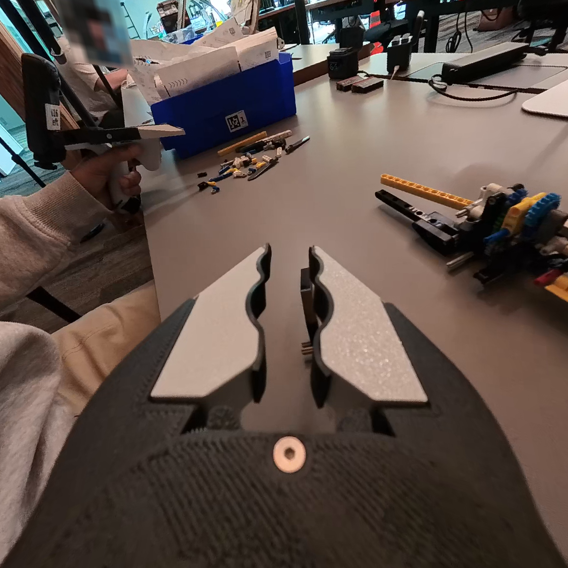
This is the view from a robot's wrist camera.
Question: Tell me the distance from the camera to the part-built model at (x=508, y=225). Round it.
Answer: ~17cm.

Question: For my depth test, please say which of the black beam at (x=306, y=292) and the spot at (x=373, y=268) is the farther object.
Answer: The spot at (x=373, y=268).

Question: The spot at (x=2, y=49) or the spot at (x=545, y=22): which one is nearer the camera?
Answer: The spot at (x=2, y=49).

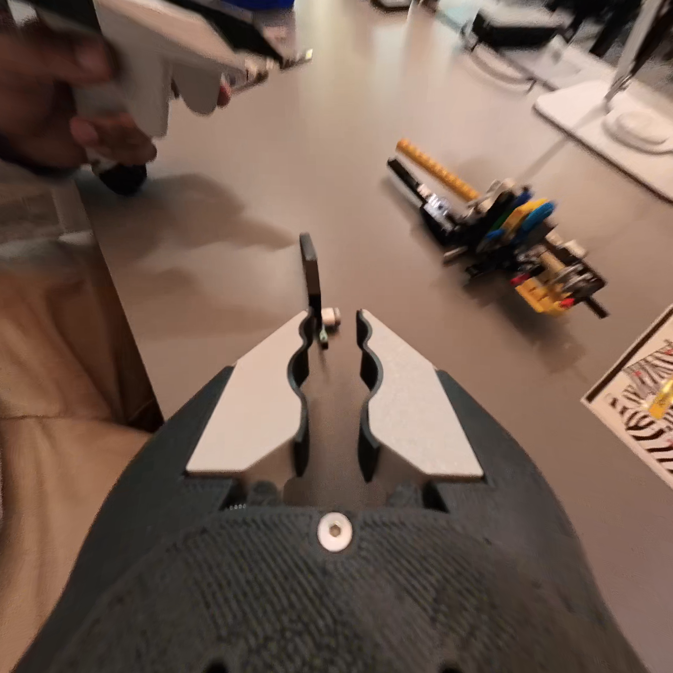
Question: Tell me the distance from the camera to the loose black beam at (x=309, y=269). Round it.
Answer: ~19cm.

Question: For my depth test, please say which of the spot at (x=118, y=9) and the spot at (x=153, y=496) is the farther object.
Answer: The spot at (x=118, y=9).

Question: The spot at (x=312, y=23) or the small pale pin at (x=330, y=316): which one is nearer the camera?
Answer: The small pale pin at (x=330, y=316).

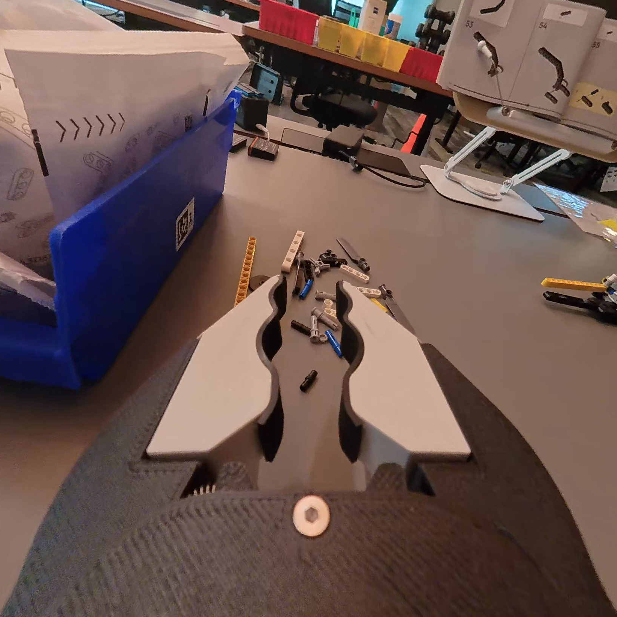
Question: Tell me the distance from the camera to the grey desk at (x=464, y=319). Round it.
Answer: ~29cm.

Question: For my depth test, please say which of the spot at (x=145, y=182) and the short black plastic pin at (x=308, y=380) is the farther object.
Answer: The short black plastic pin at (x=308, y=380).

Question: The spot at (x=170, y=237) or the spot at (x=503, y=132): which one is nearer the camera?
Answer: The spot at (x=170, y=237).

